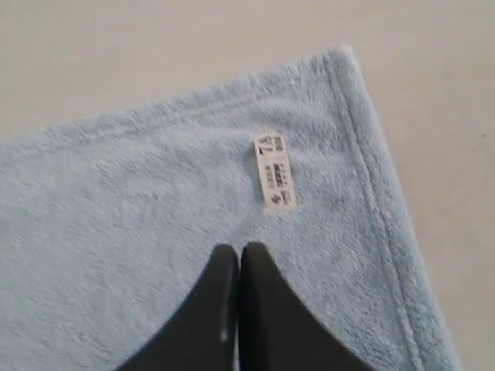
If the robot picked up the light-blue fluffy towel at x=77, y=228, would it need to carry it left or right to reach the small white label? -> right
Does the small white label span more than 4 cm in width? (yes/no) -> No
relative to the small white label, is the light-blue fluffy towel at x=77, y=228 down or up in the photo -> down
